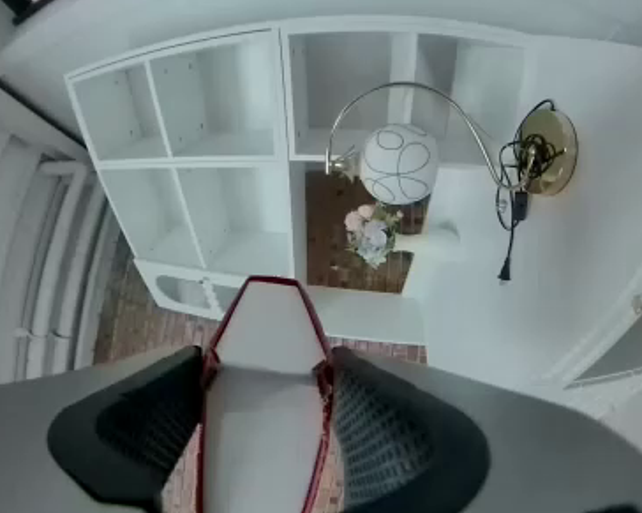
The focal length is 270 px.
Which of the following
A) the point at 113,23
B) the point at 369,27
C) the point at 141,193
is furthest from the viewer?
the point at 141,193

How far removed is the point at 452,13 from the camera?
1.905 ft

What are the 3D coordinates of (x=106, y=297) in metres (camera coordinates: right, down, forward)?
(-1.440, 0.330, 1.478)

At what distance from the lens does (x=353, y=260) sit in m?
1.44

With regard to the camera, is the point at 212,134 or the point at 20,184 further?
the point at 20,184

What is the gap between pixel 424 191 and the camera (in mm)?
423

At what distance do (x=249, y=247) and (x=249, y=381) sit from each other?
977 mm

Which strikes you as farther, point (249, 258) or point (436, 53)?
point (249, 258)

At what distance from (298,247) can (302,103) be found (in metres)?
0.48

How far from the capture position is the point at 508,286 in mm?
577

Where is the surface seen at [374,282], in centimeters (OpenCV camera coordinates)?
(27.7, 13.7, 140.7)

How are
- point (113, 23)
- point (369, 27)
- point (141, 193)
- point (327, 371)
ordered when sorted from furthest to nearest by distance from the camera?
point (141, 193) > point (113, 23) > point (369, 27) > point (327, 371)

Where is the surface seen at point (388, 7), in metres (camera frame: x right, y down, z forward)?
(0.236, -0.703, 0.589)

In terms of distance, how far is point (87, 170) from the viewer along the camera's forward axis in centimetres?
116.2

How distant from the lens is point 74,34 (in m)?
0.52

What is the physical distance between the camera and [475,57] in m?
0.58

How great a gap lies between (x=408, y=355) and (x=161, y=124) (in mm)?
1444

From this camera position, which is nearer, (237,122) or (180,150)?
(180,150)

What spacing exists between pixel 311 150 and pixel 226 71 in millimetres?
422

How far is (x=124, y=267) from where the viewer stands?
151.9cm

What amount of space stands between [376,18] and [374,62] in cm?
30.4

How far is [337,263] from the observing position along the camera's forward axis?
1434 mm

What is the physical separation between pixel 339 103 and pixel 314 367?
0.87 m
